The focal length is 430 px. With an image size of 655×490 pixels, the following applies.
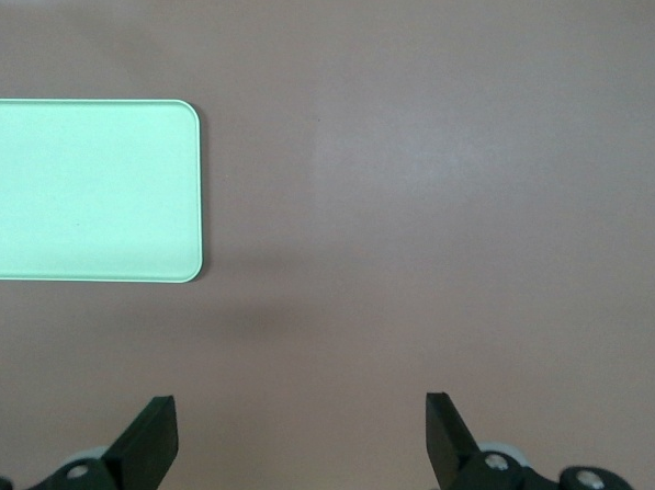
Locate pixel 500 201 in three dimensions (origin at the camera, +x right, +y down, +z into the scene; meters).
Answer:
(0.249, -0.063, 0.607)

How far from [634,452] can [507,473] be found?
0.735m

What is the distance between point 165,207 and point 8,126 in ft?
0.851

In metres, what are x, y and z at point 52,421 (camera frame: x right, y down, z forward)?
(-0.439, 0.282, 0.671)

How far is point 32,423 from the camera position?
67.2 centimetres

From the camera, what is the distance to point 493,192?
23.87 inches

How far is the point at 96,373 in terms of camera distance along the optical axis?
2.163ft

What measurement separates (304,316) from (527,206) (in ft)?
1.185

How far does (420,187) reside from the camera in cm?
61.0

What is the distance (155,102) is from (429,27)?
40.3 cm

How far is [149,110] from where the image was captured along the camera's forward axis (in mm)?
613

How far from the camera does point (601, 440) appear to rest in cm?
63.8

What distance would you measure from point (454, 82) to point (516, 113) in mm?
97

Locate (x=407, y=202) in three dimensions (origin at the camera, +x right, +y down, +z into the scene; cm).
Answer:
(11.6, -6.2, 61.3)

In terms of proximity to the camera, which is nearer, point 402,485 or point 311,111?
point 311,111

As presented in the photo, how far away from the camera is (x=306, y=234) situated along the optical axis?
24.56 inches

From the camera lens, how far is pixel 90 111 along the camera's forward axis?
2.023 feet

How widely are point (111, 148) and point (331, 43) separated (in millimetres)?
354

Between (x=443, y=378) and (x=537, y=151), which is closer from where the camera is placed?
(x=537, y=151)

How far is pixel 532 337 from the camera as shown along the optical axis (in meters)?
0.626

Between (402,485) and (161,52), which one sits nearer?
(161,52)
